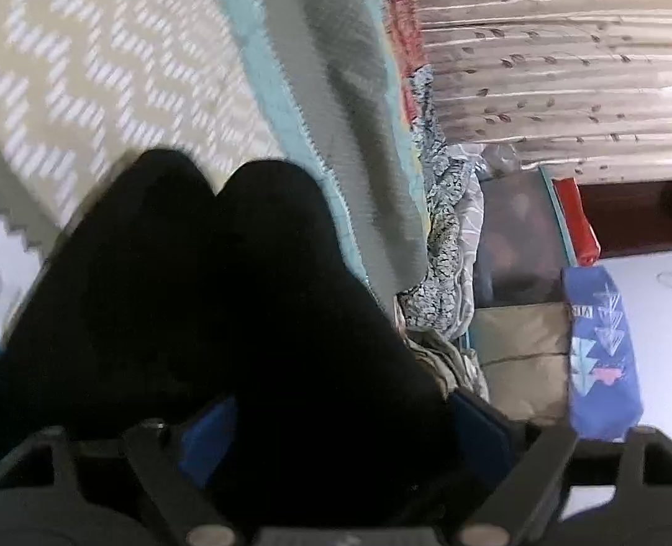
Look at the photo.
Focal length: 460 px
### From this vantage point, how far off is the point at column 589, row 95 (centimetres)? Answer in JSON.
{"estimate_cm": 139.1}

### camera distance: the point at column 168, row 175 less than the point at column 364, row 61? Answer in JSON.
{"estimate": true}

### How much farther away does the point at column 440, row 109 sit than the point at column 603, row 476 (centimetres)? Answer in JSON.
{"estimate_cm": 149.7}

